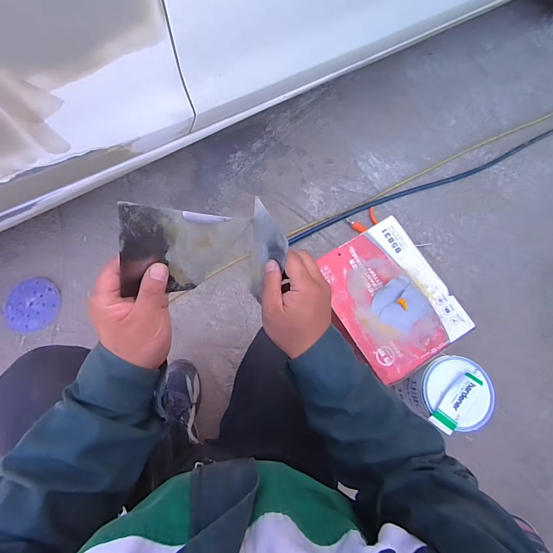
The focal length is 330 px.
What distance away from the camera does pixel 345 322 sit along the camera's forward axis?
0.730 metres

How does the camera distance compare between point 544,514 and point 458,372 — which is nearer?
point 458,372

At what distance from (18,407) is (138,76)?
52.6cm

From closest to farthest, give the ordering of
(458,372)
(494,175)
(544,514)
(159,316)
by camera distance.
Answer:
1. (159,316)
2. (458,372)
3. (544,514)
4. (494,175)

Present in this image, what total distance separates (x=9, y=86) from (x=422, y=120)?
3.591 feet

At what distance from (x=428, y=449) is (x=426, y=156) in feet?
3.086

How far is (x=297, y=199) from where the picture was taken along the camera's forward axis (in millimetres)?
999

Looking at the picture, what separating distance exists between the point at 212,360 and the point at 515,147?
1.144 m

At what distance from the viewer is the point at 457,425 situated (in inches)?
26.85

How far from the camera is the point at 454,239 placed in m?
0.965

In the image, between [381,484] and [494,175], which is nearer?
[381,484]

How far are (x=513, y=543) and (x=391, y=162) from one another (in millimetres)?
968

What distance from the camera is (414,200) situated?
3.307 feet

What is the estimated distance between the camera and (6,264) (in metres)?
0.938

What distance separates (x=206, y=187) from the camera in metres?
1.007

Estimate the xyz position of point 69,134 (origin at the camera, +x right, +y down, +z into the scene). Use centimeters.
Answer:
(-35.6, -24.5, 56.9)

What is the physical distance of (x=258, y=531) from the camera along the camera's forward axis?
0.797 ft

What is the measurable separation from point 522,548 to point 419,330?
46.0cm

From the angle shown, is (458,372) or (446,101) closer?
(458,372)

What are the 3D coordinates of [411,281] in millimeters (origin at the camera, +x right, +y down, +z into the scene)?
(309, 12, 757)

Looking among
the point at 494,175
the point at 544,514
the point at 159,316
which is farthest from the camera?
the point at 494,175

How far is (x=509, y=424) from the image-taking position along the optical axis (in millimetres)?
859

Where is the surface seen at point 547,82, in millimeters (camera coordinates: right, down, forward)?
(936, -670, 1144)
